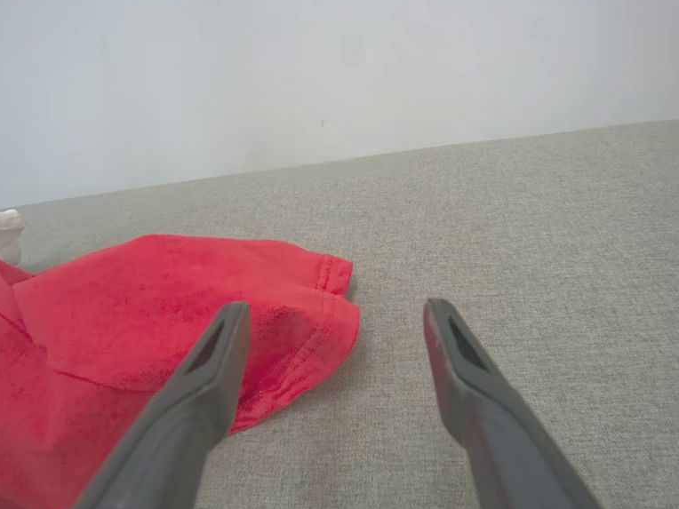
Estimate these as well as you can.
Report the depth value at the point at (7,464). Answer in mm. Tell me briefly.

Depth: 158 millimeters.

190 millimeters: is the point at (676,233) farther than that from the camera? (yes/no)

yes

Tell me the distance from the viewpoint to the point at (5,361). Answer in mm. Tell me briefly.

Estimated at 171 millimeters.

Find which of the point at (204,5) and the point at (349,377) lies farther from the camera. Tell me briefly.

The point at (204,5) is further away.

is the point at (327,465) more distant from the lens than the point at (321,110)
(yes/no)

no

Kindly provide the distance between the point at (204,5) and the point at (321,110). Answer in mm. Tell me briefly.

Looks like 180 millimeters.

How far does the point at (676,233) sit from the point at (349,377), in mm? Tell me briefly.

Around 206 millimeters, point to point.

